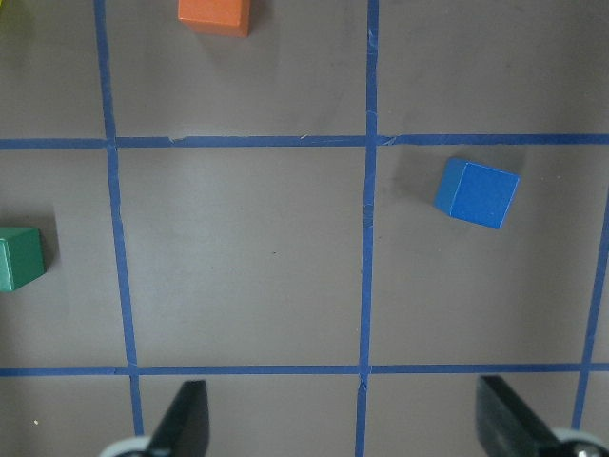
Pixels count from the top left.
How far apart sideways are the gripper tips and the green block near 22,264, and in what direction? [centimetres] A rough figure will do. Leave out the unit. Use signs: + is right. -28
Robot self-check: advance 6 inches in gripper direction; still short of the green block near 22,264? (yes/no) Yes
